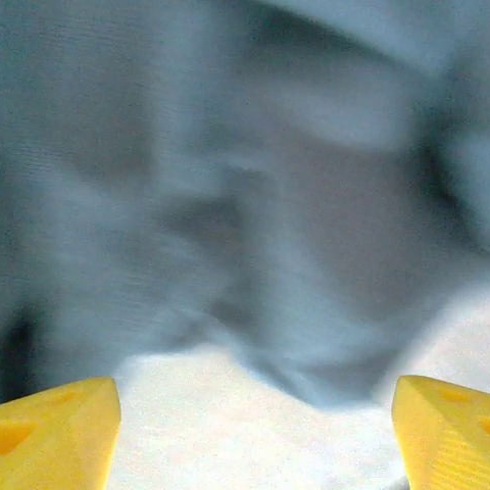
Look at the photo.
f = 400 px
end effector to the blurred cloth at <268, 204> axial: 9.4 centimeters.
